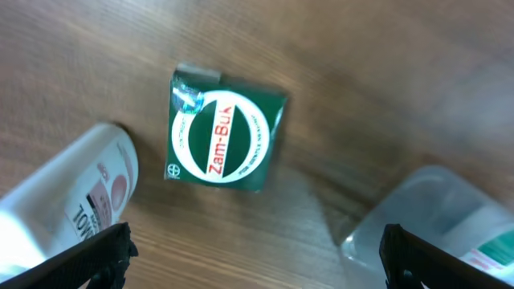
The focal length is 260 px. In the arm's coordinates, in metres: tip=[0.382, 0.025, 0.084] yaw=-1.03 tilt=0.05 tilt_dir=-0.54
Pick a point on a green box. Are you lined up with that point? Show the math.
Green box: at (223, 136)
Where the gripper would land: (251, 154)
Offset right in the picture ≈ -0.017 m
Offset up in the picture ≈ 0.011 m
Picture right, in the arm's axes = (cos(yaw), sin(yaw)) = (cos(-1.03), sin(-1.03)) = (0.515, -0.857)
Picture up, in the arm's axes = (-sin(yaw), cos(yaw)) = (0.857, 0.515)
Move = offset right * picture right + offset up * picture up = -0.017 * (0.515, -0.857) + 0.011 * (0.857, 0.515) = (0.001, 0.020) m
Target = tip + move = (0.382, 0.025) + (0.001, 0.020) = (0.383, 0.045) m
Length of the move = sqrt(0.001^2 + 0.020^2) = 0.02002 m
Lined up (within 0.02 m)? 0.02002 >= 0.02, so no
